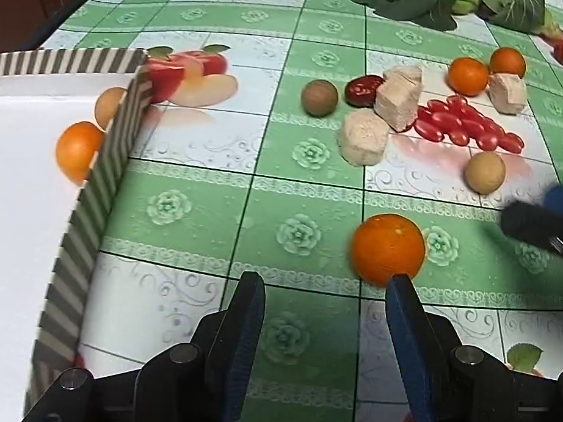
To bring the tan round fruit @ (x=485, y=169) horizontally closer to the round brown fruit @ (x=319, y=98), is moving it leftward in the image the wrong way? no
If a cloth were dragged sideways across the view toward the right, which would be the final one it met, the round brown fruit @ (x=319, y=98) or the tan round fruit @ (x=485, y=169)? the tan round fruit
